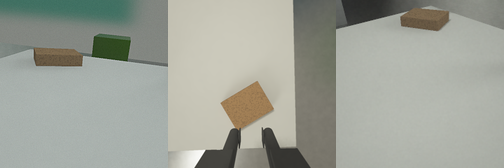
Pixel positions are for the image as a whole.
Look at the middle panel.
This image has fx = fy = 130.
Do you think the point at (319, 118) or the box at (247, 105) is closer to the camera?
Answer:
box at (247, 105)
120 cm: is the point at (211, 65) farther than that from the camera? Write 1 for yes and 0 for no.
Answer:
0
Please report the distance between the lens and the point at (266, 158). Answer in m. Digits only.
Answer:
1.307
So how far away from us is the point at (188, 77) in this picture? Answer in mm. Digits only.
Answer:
488
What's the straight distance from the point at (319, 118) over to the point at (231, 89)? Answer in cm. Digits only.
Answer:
115.0
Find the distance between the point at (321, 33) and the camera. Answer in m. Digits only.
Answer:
1.310
